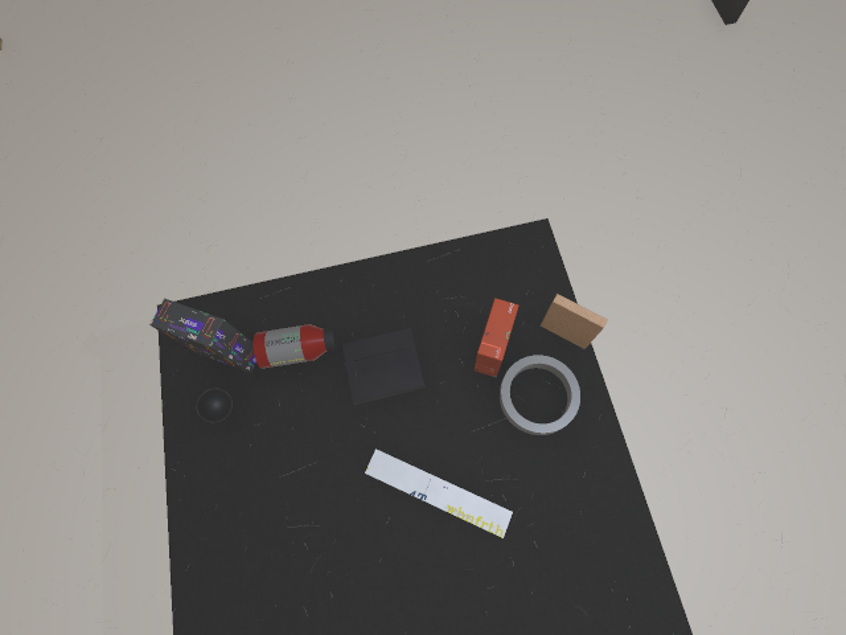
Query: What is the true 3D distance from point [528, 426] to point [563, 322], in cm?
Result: 13.6 centimetres
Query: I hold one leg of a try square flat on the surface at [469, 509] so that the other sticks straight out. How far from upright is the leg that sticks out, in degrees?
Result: 0°
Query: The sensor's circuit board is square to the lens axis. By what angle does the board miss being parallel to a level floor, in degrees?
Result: 20°
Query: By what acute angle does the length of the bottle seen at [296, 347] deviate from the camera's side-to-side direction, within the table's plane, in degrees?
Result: 9°
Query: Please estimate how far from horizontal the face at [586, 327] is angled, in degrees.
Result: 89°
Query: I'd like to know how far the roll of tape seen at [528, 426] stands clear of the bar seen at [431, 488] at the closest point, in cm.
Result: 9.4 centimetres
